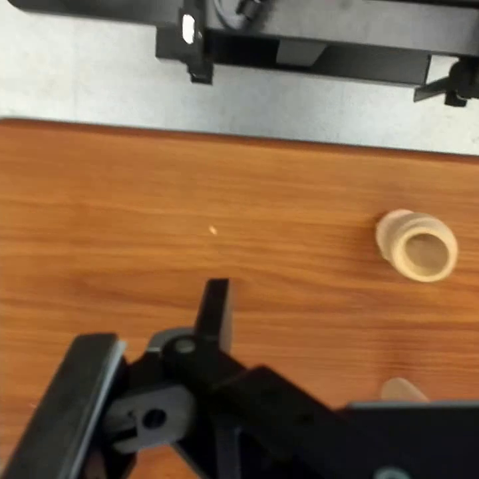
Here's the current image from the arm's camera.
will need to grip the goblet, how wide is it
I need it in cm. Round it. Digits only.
5
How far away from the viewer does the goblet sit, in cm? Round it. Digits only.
40
